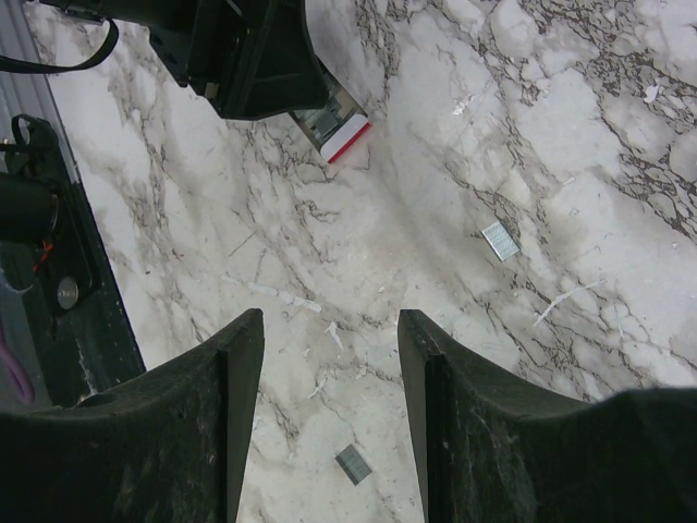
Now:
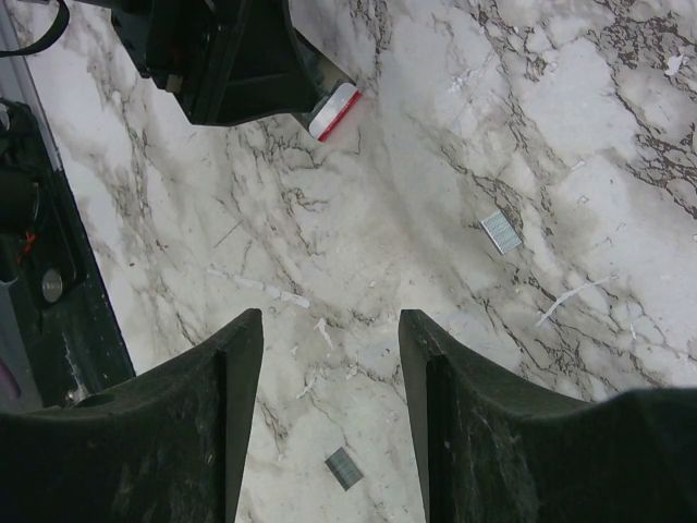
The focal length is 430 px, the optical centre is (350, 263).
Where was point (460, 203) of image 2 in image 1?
[462, 214]
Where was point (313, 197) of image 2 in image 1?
[325, 209]
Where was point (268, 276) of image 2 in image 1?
[281, 282]
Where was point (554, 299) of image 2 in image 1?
[549, 301]
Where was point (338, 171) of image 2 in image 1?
[349, 185]
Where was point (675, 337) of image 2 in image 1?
[658, 335]
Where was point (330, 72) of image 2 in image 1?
[344, 99]
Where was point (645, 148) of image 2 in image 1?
[628, 166]
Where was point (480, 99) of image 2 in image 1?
[481, 121]
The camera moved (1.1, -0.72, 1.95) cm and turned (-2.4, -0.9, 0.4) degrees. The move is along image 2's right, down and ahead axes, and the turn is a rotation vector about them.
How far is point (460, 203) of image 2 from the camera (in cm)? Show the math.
In image 1: (462, 214)
Lens distortion: small
Without the rotation = (462, 214) rotated by (2.4, 0.9, -0.4) degrees = (469, 195)
Shift in x = 469 - 460 = 9 px, too small to triangulate
Depth by eye: about 23.3 cm
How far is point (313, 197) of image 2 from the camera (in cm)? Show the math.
In image 1: (325, 209)
Lens distortion: small
Without the rotation = (325, 209) rotated by (2.4, 0.9, -0.4) degrees = (331, 191)
Shift in x = 331 - 313 = 18 px
Pixels from centre = 331 - 350 = -19 px
Depth = (focal length * move right - pixels from centre * move ahead) / shift = (430 * 1.1 - (-19) * 1.95) / 18 = (473 - (-37.05)) / 18 = 510.05 / 18 = 28.3 cm
